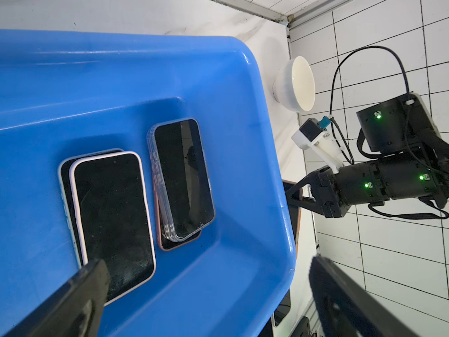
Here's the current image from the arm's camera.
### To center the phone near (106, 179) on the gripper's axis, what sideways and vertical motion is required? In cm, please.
Left: 9.9 centimeters and down: 4.9 centimeters

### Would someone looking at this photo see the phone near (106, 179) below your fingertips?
No

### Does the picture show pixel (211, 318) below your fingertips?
Yes

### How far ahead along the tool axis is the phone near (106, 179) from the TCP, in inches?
Approximately 5.1 inches

